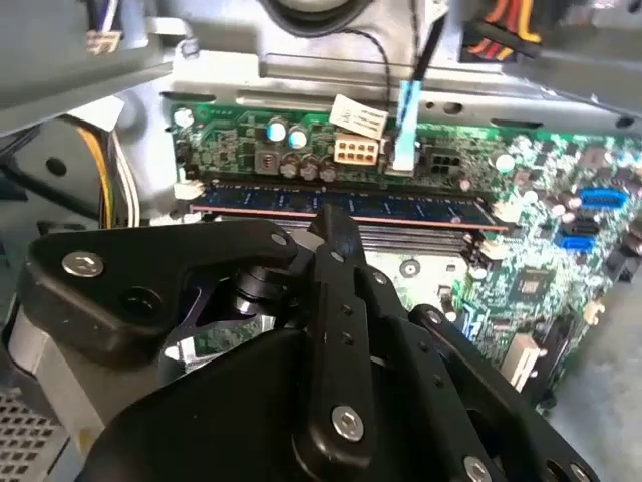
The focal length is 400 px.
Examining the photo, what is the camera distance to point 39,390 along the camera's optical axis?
69 millimetres

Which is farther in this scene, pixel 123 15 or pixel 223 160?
pixel 223 160

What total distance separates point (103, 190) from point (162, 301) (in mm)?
155

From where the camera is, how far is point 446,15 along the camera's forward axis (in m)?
0.17

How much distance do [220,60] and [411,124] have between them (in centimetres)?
8.7

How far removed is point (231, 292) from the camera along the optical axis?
10.3 centimetres

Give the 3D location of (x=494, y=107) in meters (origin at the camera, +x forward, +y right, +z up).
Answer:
(0.186, 0.082, 0.063)

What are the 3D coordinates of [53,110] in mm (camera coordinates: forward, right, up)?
(93, -63, 31)

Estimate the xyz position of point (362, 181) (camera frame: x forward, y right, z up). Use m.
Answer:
(0.190, 0.020, 0.028)

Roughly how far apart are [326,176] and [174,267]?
0.11 metres

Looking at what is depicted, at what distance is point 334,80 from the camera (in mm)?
184

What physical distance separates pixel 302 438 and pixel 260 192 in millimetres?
132

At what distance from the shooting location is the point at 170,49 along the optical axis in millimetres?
167

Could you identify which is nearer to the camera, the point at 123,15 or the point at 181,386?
the point at 181,386

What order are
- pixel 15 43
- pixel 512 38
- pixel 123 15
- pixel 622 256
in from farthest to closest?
pixel 622 256
pixel 123 15
pixel 512 38
pixel 15 43

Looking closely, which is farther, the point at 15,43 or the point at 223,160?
the point at 223,160

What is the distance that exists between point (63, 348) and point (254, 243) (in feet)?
0.16

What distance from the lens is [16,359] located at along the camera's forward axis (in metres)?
0.07

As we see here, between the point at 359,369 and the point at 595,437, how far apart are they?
247 mm

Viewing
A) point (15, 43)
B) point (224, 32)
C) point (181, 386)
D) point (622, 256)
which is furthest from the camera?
point (622, 256)

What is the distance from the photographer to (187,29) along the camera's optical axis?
157 millimetres

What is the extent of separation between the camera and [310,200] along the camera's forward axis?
176 millimetres

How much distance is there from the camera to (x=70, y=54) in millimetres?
106
